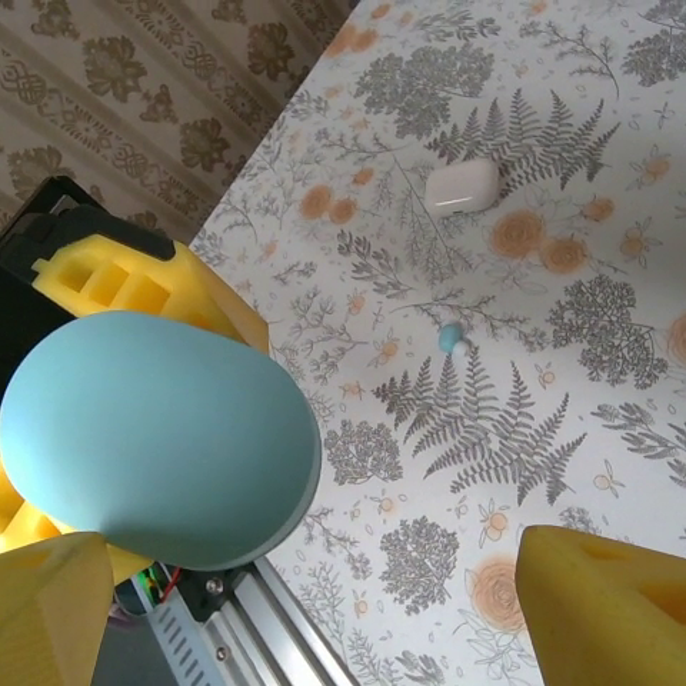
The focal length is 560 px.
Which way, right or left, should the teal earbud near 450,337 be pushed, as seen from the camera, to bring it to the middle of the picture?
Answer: Left.
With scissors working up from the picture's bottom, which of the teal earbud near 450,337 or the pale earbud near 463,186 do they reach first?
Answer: The teal earbud.
